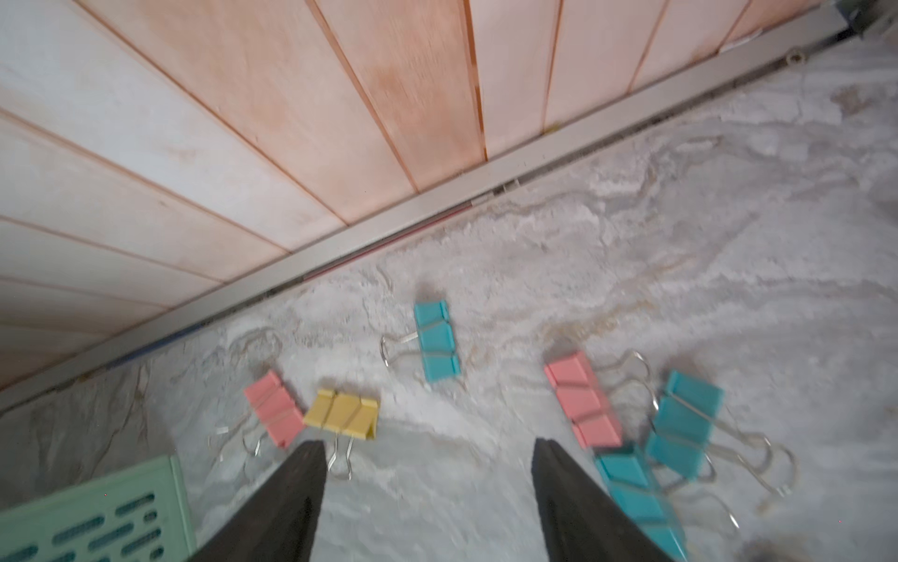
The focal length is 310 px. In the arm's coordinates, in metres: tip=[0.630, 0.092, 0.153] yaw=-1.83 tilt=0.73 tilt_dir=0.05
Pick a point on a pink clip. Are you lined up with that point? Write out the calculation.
Pink clip: at (584, 403)
Where the gripper would land if lowered vertically: (482, 398)
Gap right in the image ≈ 0.064 m
Gap up in the image ≈ 0.000 m
Image right, in the arm's axes = (cos(yaw), sin(yaw)) = (cos(-1.83), sin(-1.83)) = (-0.256, -0.967)
Image up, in the arm's axes = (-sin(yaw), cos(yaw)) = (0.967, -0.256)
Move = gap right * image right + gap up * image up = 0.064 * (-0.256, -0.967) + 0.000 * (0.967, -0.256) = (-0.016, -0.062) m
Goal = tip + move = (0.630, 0.092) + (-0.016, -0.062) = (0.614, 0.030) m
Length of the move = sqrt((-0.016)^2 + (-0.062)^2) = 0.064 m
Lined up (within 0.02 m)? 0.064 >= 0.02, so no
